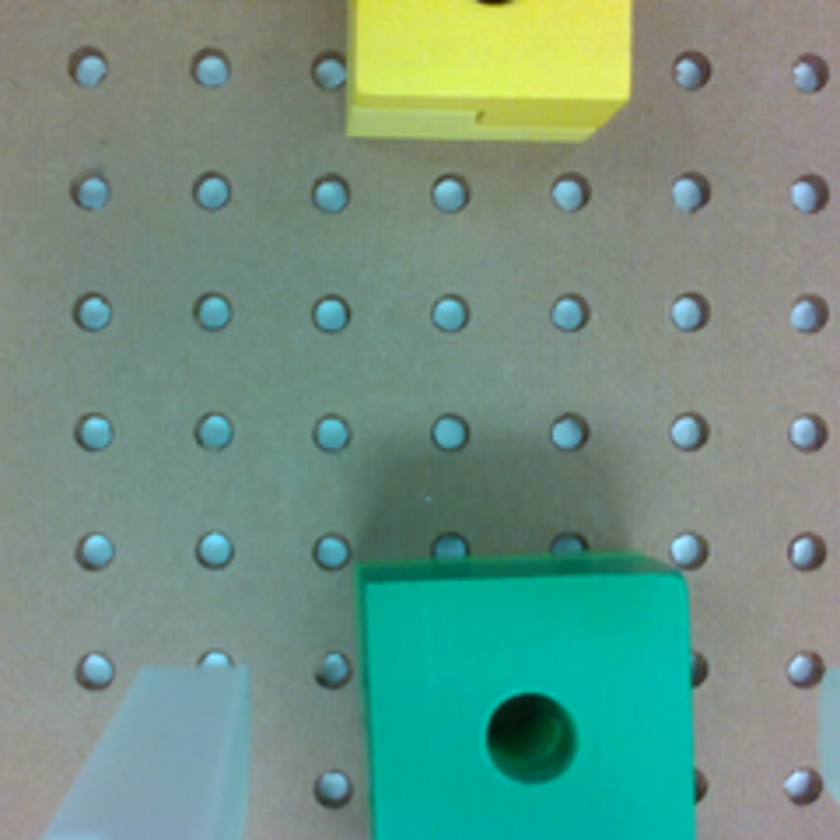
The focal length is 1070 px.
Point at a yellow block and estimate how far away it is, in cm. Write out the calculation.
Location: (439, 68)
Endpoints: (351, 71), (628, 71)
Apparent span = 628 - 351 = 277 px
Physical span ≈ 5.0 cm
Depth = focal length * physical span / apparent span = 1070 * 5.0 / 277 = 19.3 cm
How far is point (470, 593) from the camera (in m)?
0.198
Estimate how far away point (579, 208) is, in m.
0.229
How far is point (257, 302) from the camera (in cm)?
22.7
